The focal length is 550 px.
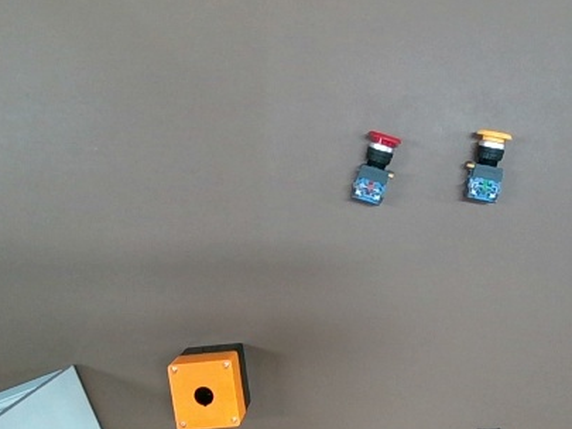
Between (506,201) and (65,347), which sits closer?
(506,201)

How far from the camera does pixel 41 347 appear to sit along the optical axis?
27.49 inches

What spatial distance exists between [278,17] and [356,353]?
397 millimetres

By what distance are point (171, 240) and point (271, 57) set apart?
0.24 meters

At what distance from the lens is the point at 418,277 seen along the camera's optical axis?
0.63 m

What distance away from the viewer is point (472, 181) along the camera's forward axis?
58.6 cm

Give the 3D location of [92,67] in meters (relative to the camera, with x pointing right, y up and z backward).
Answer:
(-0.218, 0.167, -0.659)

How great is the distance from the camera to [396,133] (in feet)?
2.02

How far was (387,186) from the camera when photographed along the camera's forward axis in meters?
0.62

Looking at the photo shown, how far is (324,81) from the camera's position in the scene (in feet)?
2.04

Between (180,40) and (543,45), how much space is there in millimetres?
406

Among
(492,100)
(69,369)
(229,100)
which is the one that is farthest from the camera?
(69,369)

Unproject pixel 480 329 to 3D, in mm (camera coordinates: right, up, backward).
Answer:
(231, -137, -622)

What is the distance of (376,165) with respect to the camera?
1.984 feet

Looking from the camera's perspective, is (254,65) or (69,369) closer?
(254,65)

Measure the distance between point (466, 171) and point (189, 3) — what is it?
1.194 feet

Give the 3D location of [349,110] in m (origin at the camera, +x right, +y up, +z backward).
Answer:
(0.073, 0.117, -0.621)

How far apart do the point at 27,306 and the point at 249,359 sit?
277 mm

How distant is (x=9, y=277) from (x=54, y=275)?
0.184ft

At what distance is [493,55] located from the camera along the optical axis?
1.947ft

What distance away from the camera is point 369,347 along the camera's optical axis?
642 millimetres

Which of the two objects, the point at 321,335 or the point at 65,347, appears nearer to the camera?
the point at 321,335

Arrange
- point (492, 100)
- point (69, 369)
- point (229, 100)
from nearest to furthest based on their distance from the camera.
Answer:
point (492, 100) < point (229, 100) < point (69, 369)
